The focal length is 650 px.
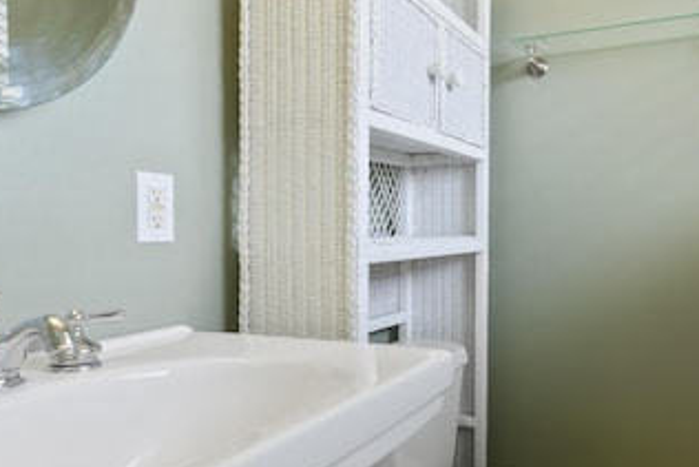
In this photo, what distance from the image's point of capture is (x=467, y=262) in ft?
5.42

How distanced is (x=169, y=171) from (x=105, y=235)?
0.16 meters

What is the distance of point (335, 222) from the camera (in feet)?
3.55

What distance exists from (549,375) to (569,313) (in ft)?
0.55

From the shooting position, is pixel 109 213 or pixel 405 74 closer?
pixel 109 213

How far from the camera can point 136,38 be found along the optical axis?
109 cm

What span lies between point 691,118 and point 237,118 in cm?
99

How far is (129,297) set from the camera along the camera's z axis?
41.4 inches

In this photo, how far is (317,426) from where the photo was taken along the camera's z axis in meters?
0.53

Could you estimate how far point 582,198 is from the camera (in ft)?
5.11

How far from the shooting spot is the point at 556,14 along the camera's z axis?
1.63 meters

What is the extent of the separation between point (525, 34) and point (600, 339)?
80cm

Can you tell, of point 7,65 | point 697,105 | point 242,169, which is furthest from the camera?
point 697,105

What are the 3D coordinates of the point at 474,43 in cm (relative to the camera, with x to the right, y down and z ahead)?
(30, -44, 154)

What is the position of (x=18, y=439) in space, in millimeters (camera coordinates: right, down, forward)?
(-315, 206, 699)

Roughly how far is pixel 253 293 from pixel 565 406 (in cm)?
86

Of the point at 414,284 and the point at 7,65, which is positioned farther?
the point at 414,284

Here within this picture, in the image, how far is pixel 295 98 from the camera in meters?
1.14

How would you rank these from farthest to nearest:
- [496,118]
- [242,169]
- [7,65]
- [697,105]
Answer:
1. [496,118]
2. [697,105]
3. [242,169]
4. [7,65]

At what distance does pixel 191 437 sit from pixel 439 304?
966 millimetres

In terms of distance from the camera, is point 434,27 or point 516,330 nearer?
point 434,27

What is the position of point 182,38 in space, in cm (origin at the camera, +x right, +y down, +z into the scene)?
(-25, -30, 117)

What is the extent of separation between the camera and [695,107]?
1426 millimetres
